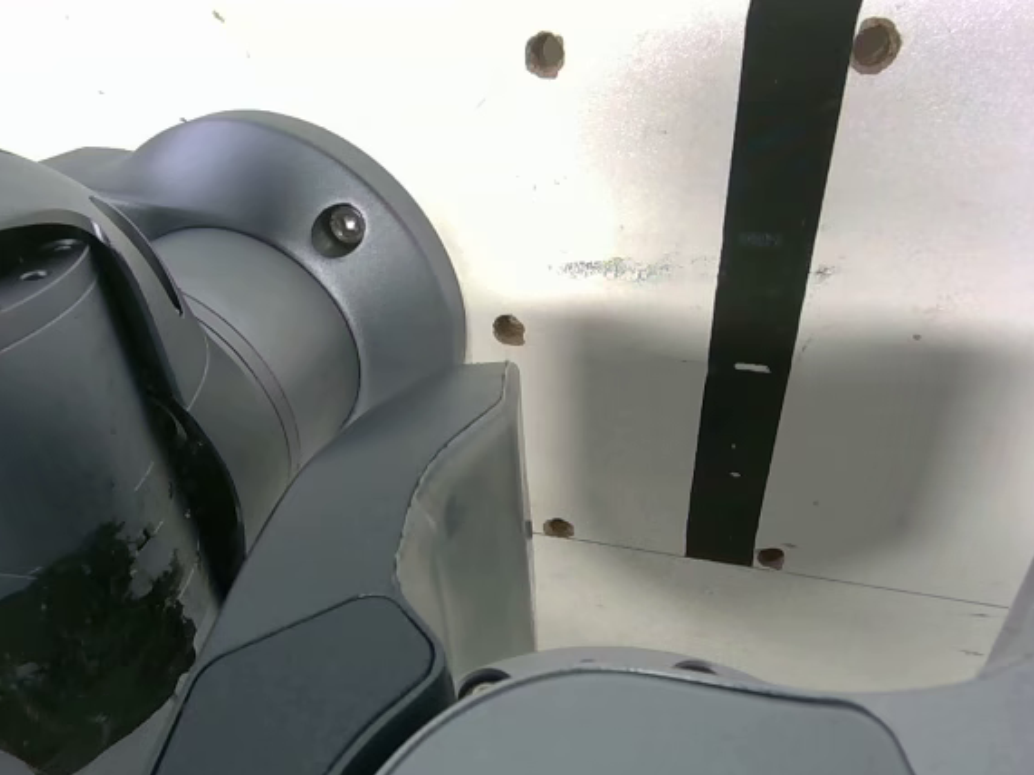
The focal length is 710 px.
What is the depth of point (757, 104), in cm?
14.4
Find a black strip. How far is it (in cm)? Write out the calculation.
Location: (763, 306)
Opposite edges: (719, 268), (806, 284)
Span in pixels = √((806 - 719)² + (284 - 268)²) = 88 px
True span ≈ 2.0 cm
Depth = focal length × true span / span in pixels = 710 × 2.0 / 88 = 16.1 cm
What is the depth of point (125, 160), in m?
0.177
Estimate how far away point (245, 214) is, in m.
0.169
